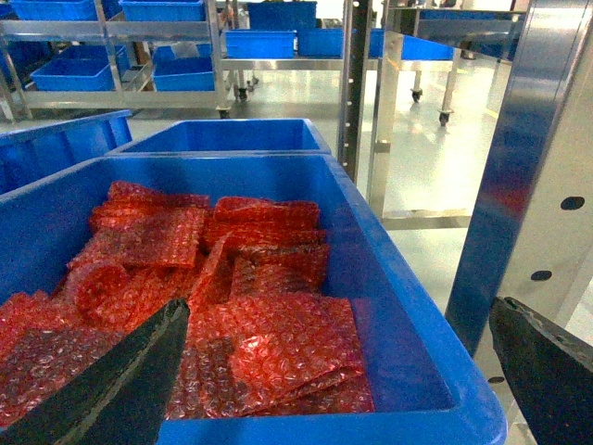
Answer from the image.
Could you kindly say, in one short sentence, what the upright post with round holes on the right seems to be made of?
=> It seems to be made of metal.
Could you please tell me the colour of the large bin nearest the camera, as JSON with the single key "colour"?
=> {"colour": "blue"}
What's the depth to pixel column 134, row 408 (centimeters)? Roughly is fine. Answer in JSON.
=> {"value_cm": 7}
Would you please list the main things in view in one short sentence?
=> I can see blue bins, red bubble-wrap bags, metal racks or tables, a perforated metal post and two dark gripper fingers.
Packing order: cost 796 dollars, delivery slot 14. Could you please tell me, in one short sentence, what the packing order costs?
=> The packing order costs 796 dollars.
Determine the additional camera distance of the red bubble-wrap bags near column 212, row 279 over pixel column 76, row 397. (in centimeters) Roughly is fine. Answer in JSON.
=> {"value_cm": 29}
